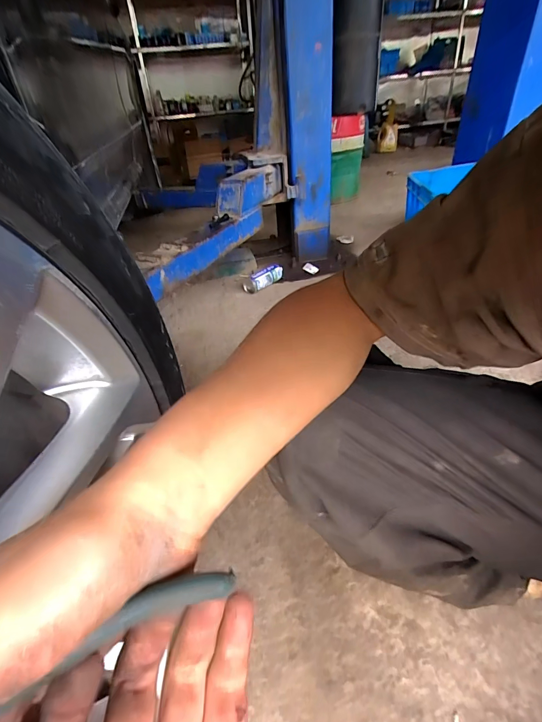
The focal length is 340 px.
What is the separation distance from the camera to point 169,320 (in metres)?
1.169

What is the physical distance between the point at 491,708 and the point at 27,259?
62.3cm

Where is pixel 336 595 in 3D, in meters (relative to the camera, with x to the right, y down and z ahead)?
(0.095, 0.340, 0.497)

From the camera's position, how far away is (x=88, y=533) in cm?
11.2

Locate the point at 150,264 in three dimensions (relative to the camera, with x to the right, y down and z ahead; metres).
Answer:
(-0.295, -0.236, 0.844)

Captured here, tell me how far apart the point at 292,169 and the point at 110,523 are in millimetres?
1441

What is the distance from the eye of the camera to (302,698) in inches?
16.18

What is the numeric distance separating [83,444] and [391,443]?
0.702ft

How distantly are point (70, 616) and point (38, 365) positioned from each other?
0.161 meters

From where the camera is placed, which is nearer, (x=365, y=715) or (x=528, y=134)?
(x=528, y=134)

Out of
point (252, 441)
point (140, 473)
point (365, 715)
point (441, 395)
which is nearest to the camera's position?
point (140, 473)

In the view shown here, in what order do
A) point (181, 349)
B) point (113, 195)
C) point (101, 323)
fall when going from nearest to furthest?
point (101, 323)
point (181, 349)
point (113, 195)

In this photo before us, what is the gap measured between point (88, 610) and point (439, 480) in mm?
248

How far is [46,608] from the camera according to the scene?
9.7cm

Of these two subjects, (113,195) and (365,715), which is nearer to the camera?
(365,715)

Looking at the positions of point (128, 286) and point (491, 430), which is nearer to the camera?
point (128, 286)

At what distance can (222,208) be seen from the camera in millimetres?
1211

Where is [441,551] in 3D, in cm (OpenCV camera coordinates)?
(13.7, 15.3, 27.5)

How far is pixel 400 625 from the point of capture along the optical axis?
1.525 ft

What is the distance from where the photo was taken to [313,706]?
0.405m

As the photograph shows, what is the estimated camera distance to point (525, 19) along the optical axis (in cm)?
119.3

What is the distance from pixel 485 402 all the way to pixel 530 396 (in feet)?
0.130

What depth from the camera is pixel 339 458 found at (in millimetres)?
256
